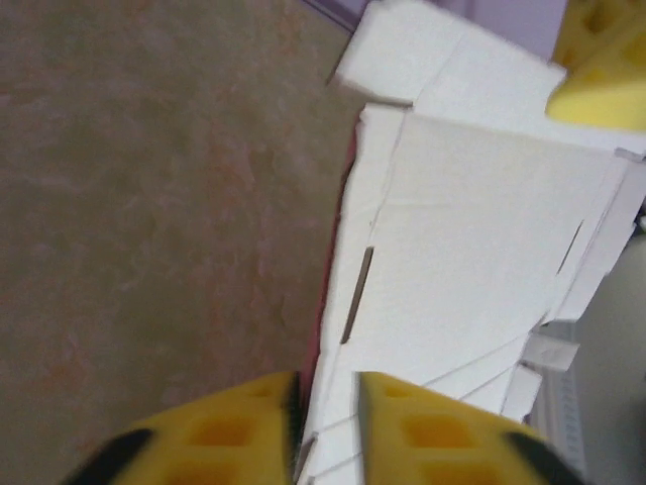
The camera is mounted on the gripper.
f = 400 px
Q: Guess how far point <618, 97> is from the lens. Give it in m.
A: about 0.133m
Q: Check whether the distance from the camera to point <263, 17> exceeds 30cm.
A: yes
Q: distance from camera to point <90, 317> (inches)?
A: about 10.9in
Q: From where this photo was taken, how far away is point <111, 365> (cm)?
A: about 27.2cm
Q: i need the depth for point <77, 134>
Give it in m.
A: about 0.326m
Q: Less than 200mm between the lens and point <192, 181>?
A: no
